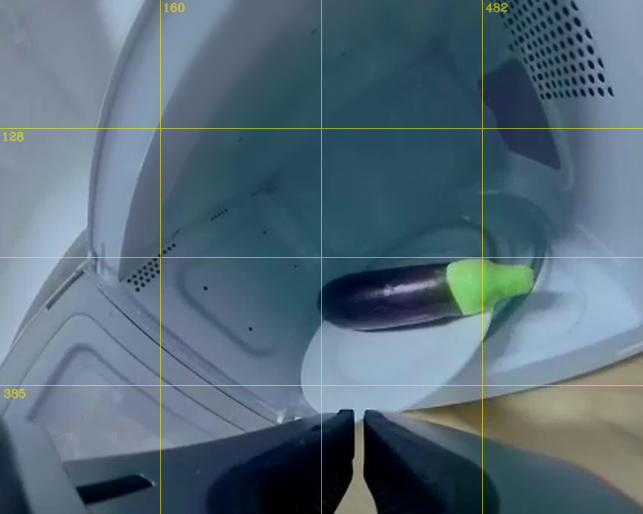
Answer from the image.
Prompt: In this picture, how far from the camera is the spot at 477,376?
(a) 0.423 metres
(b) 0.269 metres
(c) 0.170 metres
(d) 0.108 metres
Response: d

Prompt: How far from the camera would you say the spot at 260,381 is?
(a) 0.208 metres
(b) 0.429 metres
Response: a

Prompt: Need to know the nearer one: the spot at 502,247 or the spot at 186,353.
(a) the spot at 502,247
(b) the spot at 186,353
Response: a

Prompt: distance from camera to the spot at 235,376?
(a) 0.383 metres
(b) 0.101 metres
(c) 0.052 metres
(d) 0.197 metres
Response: d

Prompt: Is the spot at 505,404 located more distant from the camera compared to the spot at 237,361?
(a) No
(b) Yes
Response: a

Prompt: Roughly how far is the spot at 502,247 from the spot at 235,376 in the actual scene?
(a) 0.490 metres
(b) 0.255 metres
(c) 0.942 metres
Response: b

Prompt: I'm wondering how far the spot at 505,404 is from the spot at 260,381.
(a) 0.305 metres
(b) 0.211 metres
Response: b

